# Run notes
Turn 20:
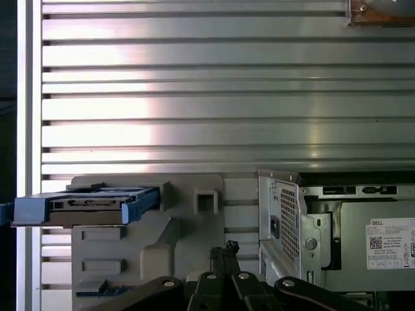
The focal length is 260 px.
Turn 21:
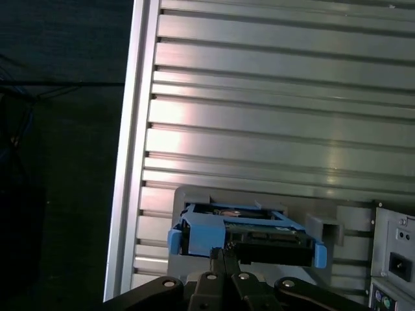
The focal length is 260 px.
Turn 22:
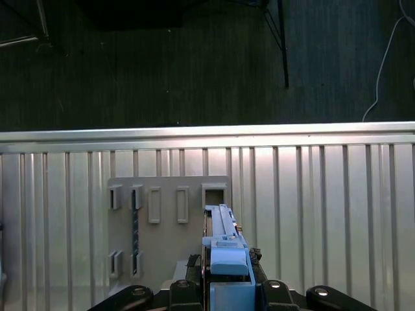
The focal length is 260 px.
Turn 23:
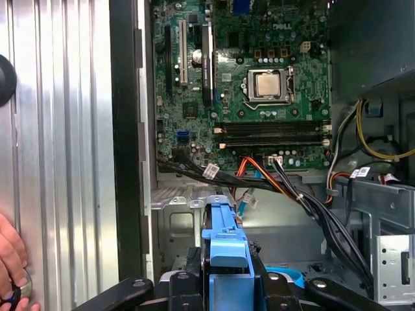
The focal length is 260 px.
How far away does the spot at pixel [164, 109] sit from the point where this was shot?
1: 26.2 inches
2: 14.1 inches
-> 2
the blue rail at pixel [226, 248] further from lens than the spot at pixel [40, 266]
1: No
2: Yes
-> 1
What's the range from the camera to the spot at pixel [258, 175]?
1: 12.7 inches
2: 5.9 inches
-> 1
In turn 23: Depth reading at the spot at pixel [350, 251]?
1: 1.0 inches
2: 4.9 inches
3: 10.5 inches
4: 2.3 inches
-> 3
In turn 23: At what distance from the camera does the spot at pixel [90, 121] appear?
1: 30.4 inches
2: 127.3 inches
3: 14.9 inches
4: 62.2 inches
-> 3
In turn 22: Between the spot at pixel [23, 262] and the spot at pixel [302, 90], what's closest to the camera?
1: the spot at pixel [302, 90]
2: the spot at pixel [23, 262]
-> 2
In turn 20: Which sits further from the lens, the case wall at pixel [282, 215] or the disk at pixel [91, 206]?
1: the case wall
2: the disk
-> 1
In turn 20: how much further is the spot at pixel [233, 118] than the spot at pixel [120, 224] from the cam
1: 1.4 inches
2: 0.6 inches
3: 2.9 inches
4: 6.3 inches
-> 4
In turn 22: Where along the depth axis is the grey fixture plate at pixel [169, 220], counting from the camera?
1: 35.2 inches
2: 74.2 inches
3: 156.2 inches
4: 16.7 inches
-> 4
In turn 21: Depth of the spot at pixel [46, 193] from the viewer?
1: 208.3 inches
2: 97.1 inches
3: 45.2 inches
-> 3
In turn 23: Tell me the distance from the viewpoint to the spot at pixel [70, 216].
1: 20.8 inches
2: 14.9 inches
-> 2
